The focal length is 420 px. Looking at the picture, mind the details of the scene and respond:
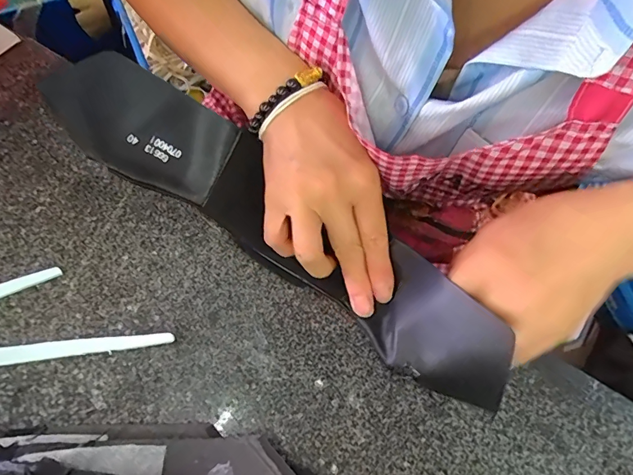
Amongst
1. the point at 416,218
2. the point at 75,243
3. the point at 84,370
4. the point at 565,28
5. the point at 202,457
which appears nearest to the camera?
the point at 565,28

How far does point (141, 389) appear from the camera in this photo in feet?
0.852

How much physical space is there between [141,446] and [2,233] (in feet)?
0.615

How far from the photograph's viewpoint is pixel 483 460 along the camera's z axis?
257mm

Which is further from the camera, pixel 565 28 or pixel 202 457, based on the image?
pixel 202 457

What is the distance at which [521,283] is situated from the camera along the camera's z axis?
0.756 feet

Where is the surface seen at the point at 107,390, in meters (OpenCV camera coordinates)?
(-0.132, 0.096, 0.258)

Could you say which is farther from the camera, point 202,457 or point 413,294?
point 413,294

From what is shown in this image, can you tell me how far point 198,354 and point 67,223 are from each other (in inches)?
5.54

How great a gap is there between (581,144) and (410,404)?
0.620 feet

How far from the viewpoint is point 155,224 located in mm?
307

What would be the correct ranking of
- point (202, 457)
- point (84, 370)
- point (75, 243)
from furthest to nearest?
1. point (75, 243)
2. point (84, 370)
3. point (202, 457)

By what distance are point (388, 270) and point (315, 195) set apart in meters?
0.075

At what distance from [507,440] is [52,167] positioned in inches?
14.89

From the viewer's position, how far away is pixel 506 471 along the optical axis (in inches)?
10.06

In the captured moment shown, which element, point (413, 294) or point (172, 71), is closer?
point (413, 294)

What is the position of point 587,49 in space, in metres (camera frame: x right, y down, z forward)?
(0.126, -0.088, 0.197)

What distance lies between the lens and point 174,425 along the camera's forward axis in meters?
0.248

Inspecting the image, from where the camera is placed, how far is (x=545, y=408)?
0.273 meters

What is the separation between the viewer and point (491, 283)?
0.240 meters

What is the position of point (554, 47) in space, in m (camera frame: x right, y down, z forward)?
(0.118, -0.094, 0.209)

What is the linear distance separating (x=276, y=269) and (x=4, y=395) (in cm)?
18.7

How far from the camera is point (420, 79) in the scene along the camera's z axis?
0.824ft
